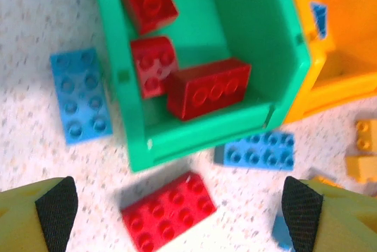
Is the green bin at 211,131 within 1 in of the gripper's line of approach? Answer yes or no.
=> No
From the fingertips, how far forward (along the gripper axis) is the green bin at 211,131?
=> About 8.9 cm
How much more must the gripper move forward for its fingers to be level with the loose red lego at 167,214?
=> About 6.5 cm
